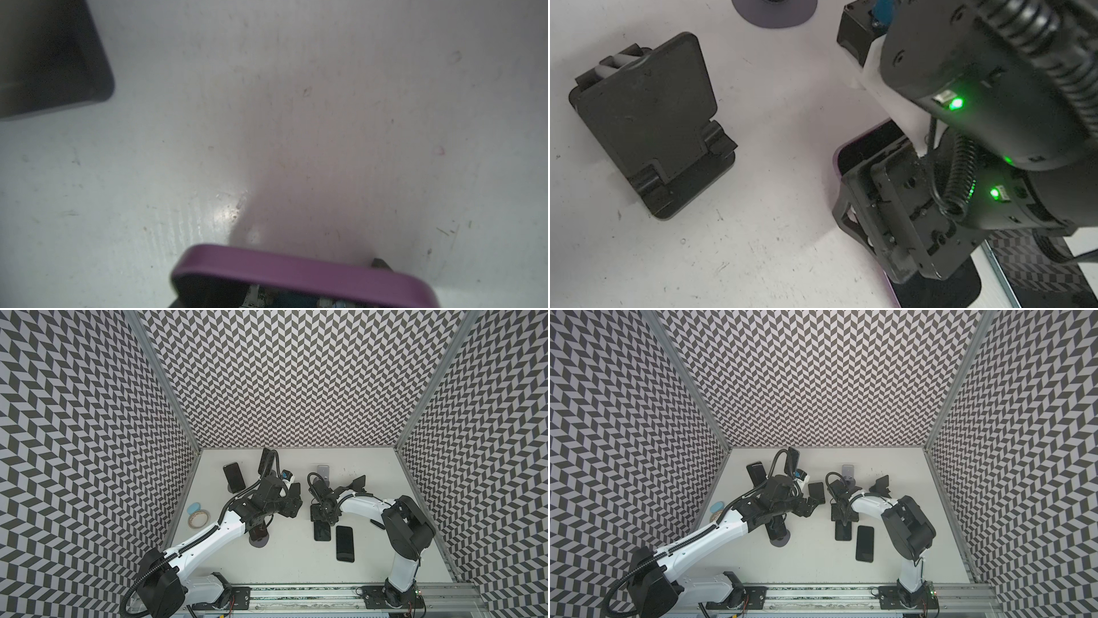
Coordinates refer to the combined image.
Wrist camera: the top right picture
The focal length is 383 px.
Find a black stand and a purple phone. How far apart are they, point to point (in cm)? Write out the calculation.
Black stand: pixel (650, 121), depth ≈ 22.2 cm
Purple phone: pixel (937, 299), depth ≈ 29.3 cm
Offset in the image plane ≈ 22.7 cm
Depth offset = 29.3 − 22.2 = 7.1 cm
Straight-line distance = √(offset in the image plane² + depth offset²) = √(22.7² + 7.1²) = 23.8 cm
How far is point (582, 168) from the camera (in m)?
0.274
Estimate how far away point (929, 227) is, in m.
0.203
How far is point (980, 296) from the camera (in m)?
0.301
